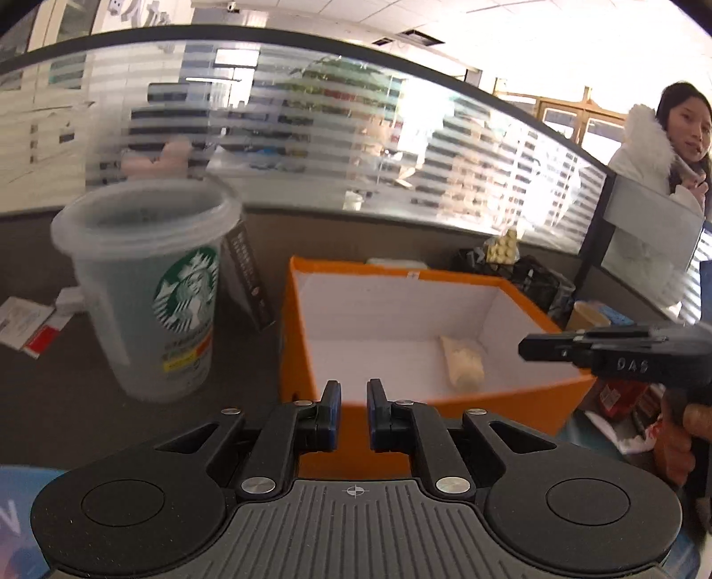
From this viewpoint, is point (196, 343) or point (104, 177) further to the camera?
point (104, 177)

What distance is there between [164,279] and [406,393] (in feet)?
0.886

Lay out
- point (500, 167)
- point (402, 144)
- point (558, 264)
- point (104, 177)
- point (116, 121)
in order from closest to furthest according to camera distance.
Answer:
point (116, 121) < point (104, 177) < point (402, 144) < point (500, 167) < point (558, 264)

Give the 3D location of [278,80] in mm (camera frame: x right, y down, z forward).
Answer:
(-92, -264, 313)

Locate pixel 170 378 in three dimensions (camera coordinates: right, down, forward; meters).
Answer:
(-0.168, 0.064, 0.261)

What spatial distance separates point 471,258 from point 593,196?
1.373 feet

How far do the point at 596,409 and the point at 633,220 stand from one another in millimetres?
446

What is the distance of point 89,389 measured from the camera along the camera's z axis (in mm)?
249

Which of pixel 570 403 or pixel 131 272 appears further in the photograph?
pixel 570 403

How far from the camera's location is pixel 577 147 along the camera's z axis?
0.487 m

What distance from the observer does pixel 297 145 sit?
368mm

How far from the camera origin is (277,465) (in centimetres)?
6.5

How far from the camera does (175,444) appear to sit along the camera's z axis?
0.072 meters

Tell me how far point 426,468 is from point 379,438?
0.106ft

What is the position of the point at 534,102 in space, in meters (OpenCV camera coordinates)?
(2.751, -3.169, 3.883)

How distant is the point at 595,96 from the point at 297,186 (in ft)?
16.620

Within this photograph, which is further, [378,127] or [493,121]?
[493,121]

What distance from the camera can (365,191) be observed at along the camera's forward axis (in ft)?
1.408

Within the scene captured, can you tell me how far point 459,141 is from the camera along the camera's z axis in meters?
0.425

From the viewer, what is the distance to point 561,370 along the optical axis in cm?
32.6

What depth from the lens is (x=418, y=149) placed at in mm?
417

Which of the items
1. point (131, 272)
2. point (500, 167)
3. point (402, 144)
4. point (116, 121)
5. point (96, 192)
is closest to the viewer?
point (131, 272)

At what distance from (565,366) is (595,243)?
1.642ft
